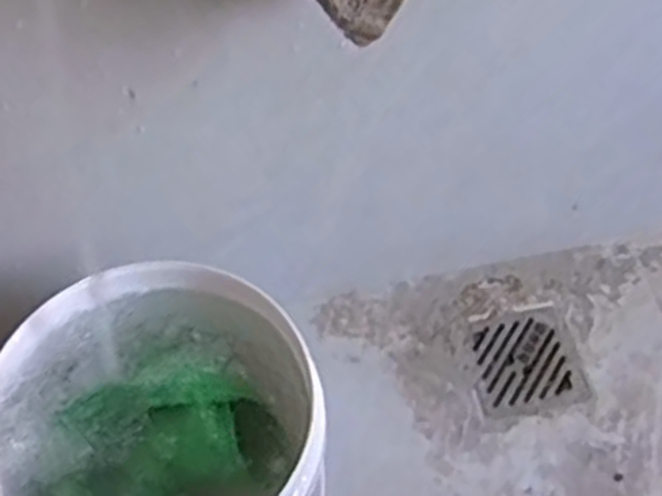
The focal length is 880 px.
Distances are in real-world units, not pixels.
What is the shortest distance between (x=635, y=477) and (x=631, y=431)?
4.2cm

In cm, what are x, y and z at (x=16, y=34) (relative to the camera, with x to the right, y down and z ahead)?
(-18.2, -12.4, 50.8)

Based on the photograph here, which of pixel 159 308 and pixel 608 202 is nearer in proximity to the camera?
pixel 159 308

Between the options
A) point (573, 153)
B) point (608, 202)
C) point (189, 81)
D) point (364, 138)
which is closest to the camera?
point (189, 81)

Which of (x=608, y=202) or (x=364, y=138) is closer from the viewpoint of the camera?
(x=364, y=138)

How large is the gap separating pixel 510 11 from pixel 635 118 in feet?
0.619

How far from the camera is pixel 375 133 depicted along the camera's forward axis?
25.48 inches

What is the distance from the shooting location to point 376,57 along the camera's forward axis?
586mm

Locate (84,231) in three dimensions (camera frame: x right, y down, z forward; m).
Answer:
(-0.184, -0.013, 0.654)

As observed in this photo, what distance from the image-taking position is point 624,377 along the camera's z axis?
767 millimetres

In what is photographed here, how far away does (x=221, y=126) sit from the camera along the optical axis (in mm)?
612

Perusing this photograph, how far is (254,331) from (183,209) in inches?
4.56

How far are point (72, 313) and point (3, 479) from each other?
124 millimetres

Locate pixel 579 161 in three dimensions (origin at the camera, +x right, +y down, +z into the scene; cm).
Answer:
(21.0, -7.3, 73.9)

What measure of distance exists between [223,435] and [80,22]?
0.890 ft

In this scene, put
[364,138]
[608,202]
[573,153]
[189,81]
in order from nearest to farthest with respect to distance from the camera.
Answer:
[189,81] < [364,138] < [573,153] < [608,202]

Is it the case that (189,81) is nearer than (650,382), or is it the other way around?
(189,81)

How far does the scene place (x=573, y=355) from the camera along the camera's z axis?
779 millimetres

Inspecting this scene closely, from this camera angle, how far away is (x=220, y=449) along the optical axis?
1.849ft

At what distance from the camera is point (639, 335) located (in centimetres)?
79.2

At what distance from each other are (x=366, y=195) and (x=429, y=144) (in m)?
0.070

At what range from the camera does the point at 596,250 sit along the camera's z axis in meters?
0.840

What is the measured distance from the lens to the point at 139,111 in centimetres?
58.3
